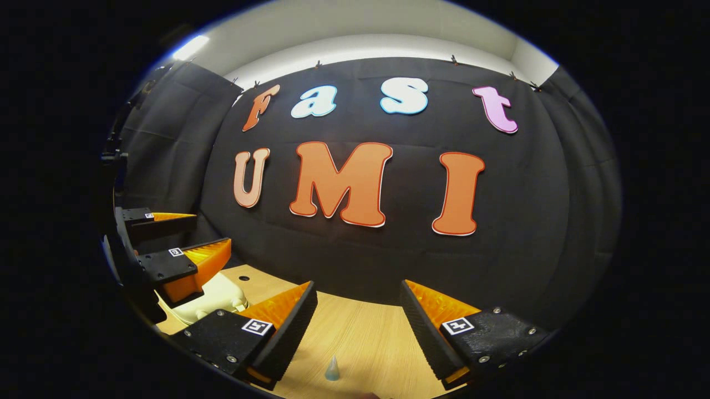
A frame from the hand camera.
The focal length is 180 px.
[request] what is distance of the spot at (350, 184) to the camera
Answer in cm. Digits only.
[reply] 58.2
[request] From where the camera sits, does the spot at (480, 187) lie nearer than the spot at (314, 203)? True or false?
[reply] true
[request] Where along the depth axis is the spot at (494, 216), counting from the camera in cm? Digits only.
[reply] 46.3
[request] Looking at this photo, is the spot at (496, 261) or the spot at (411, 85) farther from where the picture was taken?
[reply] spot at (411, 85)
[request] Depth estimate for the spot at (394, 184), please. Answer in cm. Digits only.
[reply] 54.7
